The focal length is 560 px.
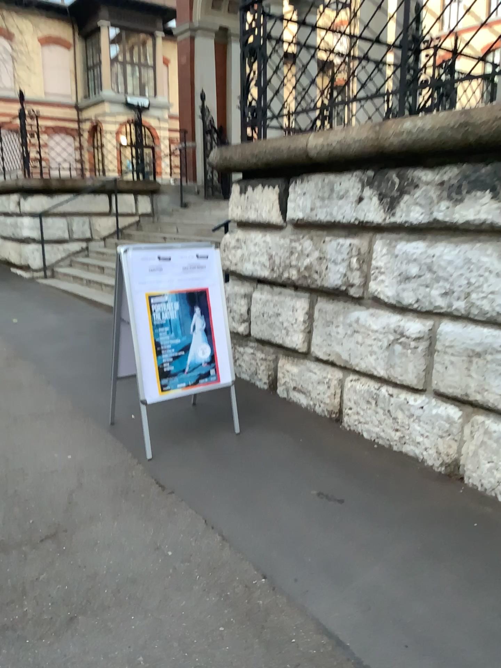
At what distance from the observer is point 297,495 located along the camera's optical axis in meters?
2.77

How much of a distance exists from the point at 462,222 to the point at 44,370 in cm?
326

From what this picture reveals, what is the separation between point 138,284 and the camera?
10.2ft

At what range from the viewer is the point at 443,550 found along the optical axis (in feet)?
7.75

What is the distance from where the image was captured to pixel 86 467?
9.92 feet

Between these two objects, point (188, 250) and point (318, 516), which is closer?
point (318, 516)

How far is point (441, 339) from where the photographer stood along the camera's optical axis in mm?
2994

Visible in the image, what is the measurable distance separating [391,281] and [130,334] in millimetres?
1531

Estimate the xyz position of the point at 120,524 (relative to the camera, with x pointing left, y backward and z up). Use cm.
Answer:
(58, -250, -89)

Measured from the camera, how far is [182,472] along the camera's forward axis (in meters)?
2.96

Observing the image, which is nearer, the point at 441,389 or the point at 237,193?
the point at 441,389

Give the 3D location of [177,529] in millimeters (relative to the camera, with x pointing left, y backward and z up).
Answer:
(320, -2473, -904)

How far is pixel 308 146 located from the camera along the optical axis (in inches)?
140

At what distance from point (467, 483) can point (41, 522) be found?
211 cm

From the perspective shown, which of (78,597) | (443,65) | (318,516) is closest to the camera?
(78,597)

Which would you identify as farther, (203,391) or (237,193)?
(237,193)

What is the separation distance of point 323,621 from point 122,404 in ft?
7.56

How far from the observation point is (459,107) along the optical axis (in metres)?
2.81

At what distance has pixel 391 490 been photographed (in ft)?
9.31

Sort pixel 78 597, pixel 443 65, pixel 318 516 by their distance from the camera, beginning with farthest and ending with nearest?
pixel 443 65 → pixel 318 516 → pixel 78 597

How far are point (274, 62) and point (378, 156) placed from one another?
1325 mm

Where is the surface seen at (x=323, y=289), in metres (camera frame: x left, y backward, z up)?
(-0.49, -3.69, 0.25)

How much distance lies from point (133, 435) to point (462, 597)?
6.70 ft
